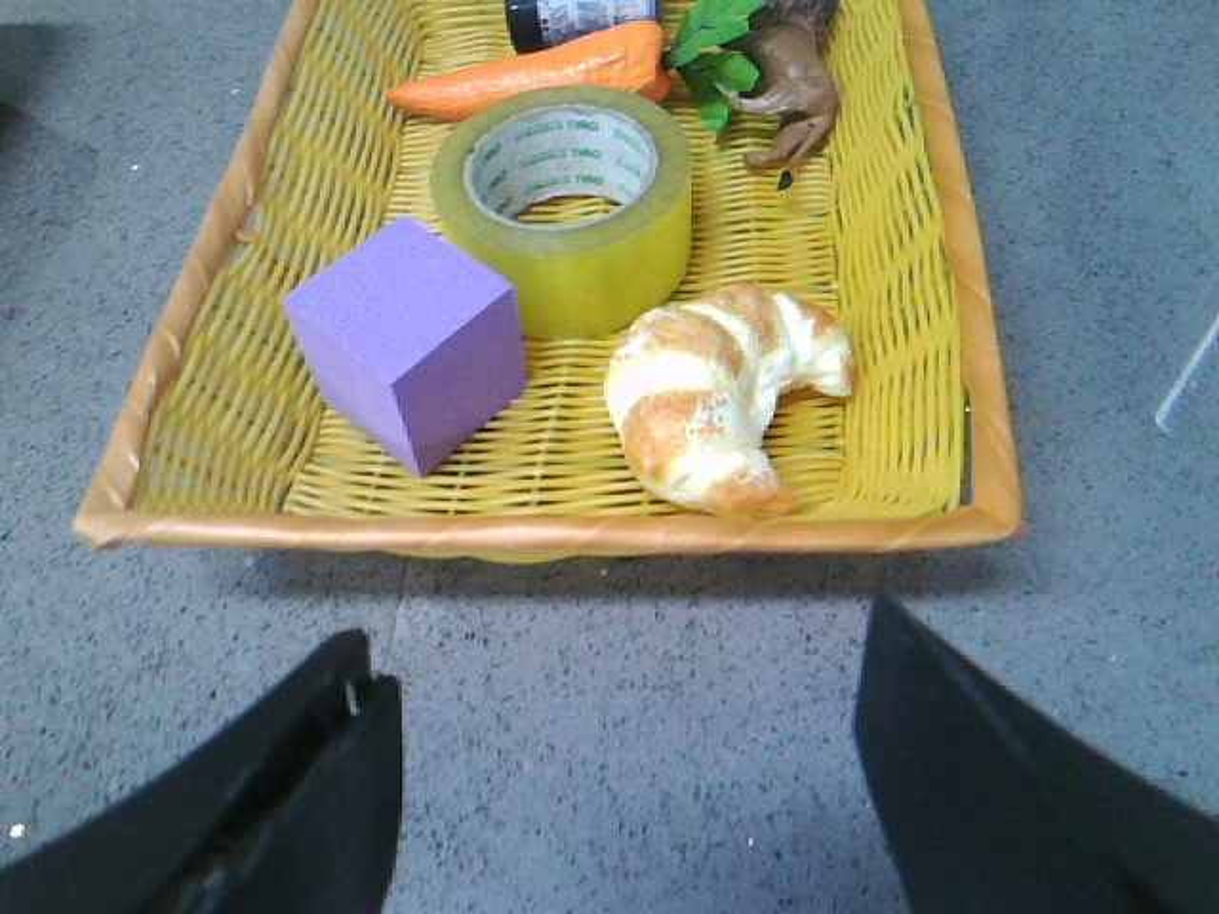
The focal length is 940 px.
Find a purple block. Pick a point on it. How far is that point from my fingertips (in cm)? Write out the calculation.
Where the fingertips would meet: pixel (627, 692), depth ≈ 11.7 cm
Purple block: pixel (408, 324), depth ≈ 32.3 cm
Ahead = object depth - fingertip depth = 32.3 - 11.7 = 20.6 cm
Right of the fingertips ≈ -7.0 cm
Down from the fingertips ≈ -7.0 cm
Total distance = sqrt(ahead^2 + right^2 + down^2) = sqrt(20.6^2 + (-7.0)^2 + (-7.0)^2) = 22.9 cm
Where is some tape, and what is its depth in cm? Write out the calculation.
Position in the image: (585, 277)
Edges: (439, 211), (690, 211)
Apparent size = 690 - 439 = 251 px
Actual size ≈ 10.2 cm
Distance = focal length * actual size / apparent size = 940 * 10.2 / 251 = 38.2 cm
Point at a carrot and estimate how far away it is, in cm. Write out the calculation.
Position in the image: (619, 56)
Edges: (399, 84), (659, 59)
Apparent size = sqrt((659 - 399)^2 + (84 - 59)^2) = 261 px
Actual size ≈ 13.3 cm
Distance = focal length * actual size / apparent size = 940 * 13.3 / 261 = 47.9 cm
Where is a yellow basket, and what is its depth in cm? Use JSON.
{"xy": [225, 456], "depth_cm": 33.2}
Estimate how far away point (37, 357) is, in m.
0.430
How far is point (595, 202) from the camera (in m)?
0.455
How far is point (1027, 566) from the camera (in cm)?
34.1
